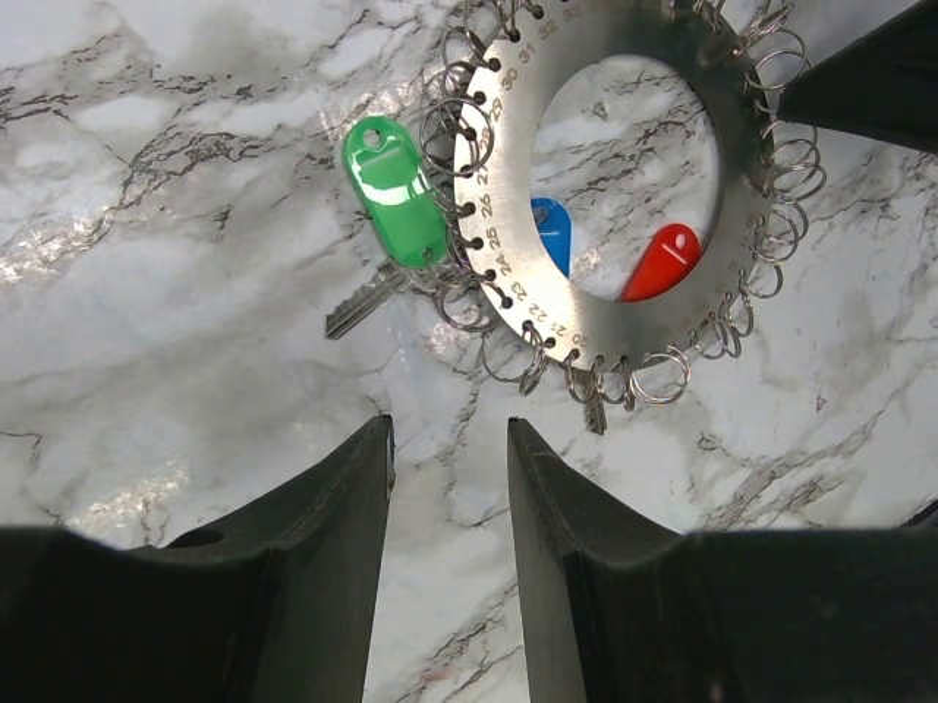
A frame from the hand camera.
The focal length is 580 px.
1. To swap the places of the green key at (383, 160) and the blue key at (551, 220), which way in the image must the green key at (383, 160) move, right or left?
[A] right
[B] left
A
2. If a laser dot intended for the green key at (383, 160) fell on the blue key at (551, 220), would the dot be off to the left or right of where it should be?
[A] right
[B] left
A
